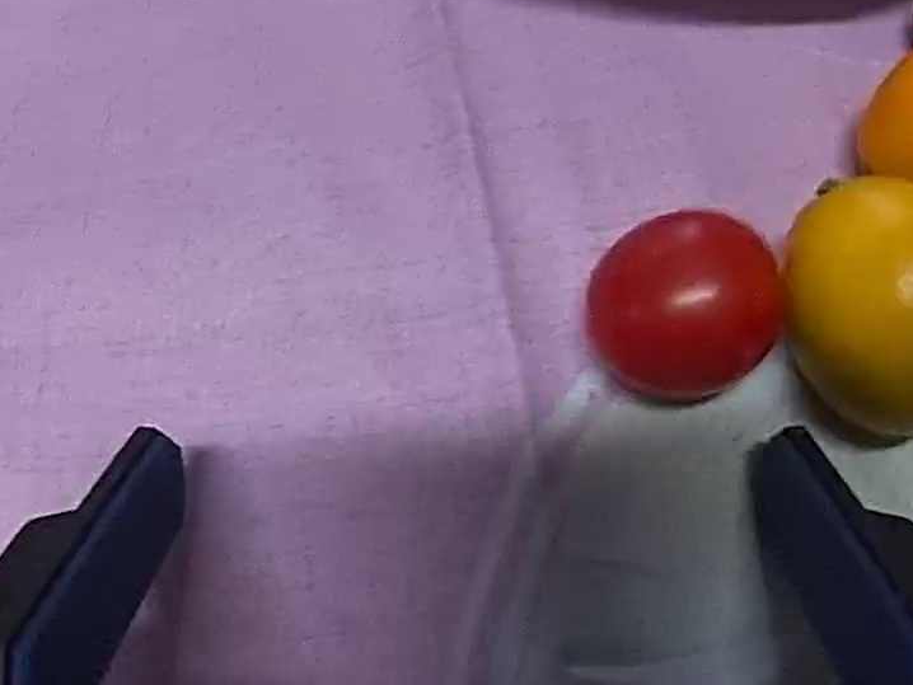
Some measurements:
The red tomato at column 686, row 296 sits toward which compass direction, west or east, if this photo was taken with the camera level and looking north? -> east
Gust hitting the red tomato at column 686, row 296 on its outward-facing side: would it move left or right in the photo? -> left
